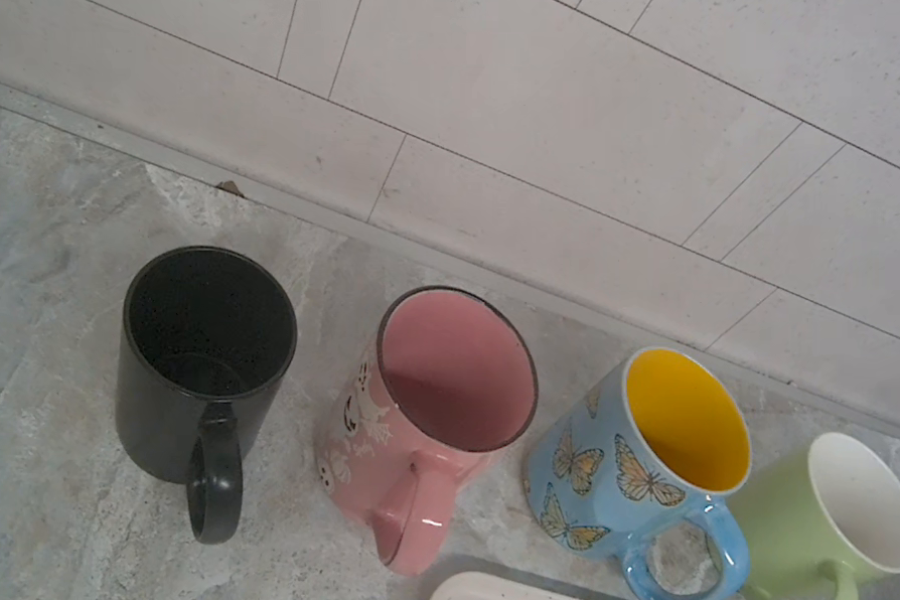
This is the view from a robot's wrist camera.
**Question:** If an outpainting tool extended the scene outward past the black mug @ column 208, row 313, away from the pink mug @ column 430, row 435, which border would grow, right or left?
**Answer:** Left

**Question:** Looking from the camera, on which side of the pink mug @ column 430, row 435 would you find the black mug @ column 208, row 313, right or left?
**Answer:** Left

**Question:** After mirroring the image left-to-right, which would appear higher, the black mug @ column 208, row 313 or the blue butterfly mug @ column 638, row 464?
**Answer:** The black mug

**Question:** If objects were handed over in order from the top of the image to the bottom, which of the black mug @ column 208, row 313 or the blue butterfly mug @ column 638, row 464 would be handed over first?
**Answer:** The black mug

